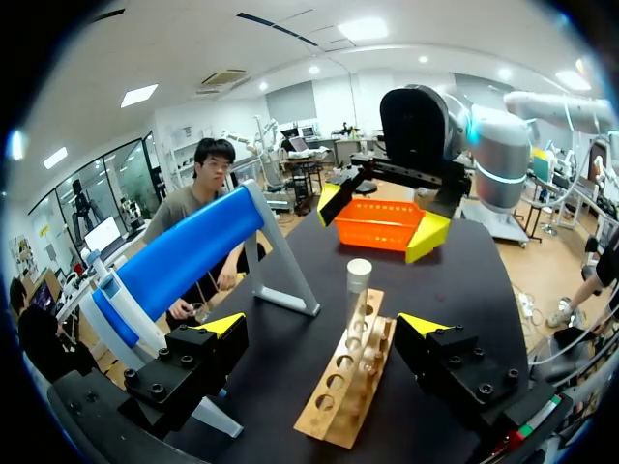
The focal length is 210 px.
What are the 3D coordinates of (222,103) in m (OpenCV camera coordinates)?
(-2.480, -3.552, 3.988)

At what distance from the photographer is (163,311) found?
0.169m

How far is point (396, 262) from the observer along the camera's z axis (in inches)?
19.54

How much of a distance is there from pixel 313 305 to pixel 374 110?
512.3 centimetres

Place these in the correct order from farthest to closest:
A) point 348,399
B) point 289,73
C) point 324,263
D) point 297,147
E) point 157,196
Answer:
1. point 157,196
2. point 289,73
3. point 297,147
4. point 324,263
5. point 348,399

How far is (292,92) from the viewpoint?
4700mm

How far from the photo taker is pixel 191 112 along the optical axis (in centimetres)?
333.4

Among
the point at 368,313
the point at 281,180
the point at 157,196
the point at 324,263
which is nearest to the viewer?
the point at 368,313

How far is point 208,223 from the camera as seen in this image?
0.761ft

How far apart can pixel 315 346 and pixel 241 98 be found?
20.626ft

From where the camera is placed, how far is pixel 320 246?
606 mm

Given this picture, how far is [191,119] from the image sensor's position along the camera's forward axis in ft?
11.167

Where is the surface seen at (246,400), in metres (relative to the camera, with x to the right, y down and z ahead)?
(-0.120, 0.263, 0.248)

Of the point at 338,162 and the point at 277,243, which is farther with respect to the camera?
the point at 338,162

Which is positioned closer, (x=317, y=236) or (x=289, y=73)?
(x=317, y=236)

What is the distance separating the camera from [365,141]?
373.0cm

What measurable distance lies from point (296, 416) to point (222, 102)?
591.2cm

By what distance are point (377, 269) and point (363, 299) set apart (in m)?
0.320

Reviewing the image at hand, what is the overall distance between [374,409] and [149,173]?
5.989 meters

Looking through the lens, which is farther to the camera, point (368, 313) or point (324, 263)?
point (324, 263)

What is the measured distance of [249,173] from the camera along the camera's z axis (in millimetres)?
5010

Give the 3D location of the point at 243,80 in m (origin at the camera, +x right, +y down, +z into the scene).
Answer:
(-1.635, -3.468, 3.186)

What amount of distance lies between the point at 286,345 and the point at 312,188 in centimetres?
320.8
